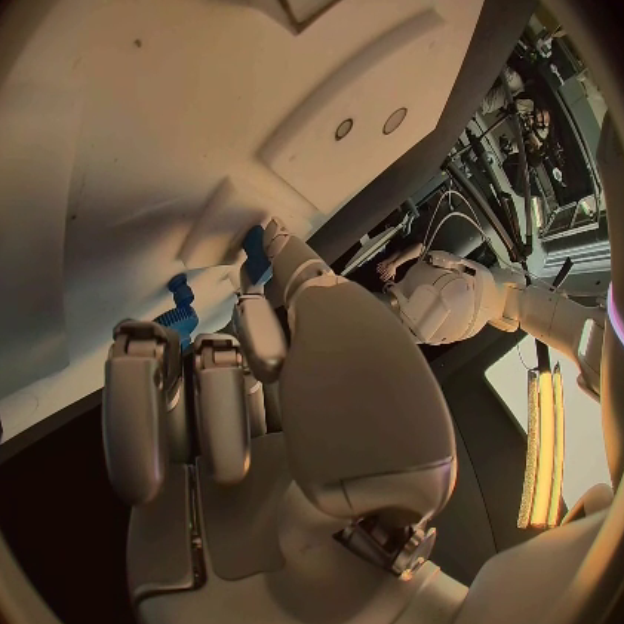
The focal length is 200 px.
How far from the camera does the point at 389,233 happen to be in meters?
1.397

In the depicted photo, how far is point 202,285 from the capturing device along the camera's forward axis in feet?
0.479

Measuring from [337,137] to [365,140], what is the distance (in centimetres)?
3.3

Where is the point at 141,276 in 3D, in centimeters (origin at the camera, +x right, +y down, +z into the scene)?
(-9.1, -1.6, 8.2)

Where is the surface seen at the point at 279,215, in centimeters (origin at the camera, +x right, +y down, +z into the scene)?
(-2.2, -5.4, 13.3)

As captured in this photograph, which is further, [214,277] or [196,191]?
[214,277]

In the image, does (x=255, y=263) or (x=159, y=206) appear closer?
(x=159, y=206)

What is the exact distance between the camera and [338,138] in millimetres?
97

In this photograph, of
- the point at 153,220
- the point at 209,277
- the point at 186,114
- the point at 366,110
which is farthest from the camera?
the point at 209,277

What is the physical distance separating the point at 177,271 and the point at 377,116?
146 mm

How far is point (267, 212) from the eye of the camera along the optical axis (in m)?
0.120

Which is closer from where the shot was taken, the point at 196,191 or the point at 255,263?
the point at 196,191

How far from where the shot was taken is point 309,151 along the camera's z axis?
0.307 ft

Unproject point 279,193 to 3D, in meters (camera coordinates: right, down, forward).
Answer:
(-0.019, -0.059, 0.114)

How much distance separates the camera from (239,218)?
0.103 metres

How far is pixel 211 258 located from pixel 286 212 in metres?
0.060

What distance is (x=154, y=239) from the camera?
73 millimetres

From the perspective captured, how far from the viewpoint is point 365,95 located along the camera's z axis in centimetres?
7.6

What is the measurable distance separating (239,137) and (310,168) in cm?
5.1

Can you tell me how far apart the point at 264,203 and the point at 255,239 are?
0.062 ft

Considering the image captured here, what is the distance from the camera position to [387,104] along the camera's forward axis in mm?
89

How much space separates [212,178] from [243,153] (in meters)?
0.016

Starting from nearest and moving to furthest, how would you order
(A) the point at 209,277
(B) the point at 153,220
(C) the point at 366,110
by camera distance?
(B) the point at 153,220 < (C) the point at 366,110 < (A) the point at 209,277
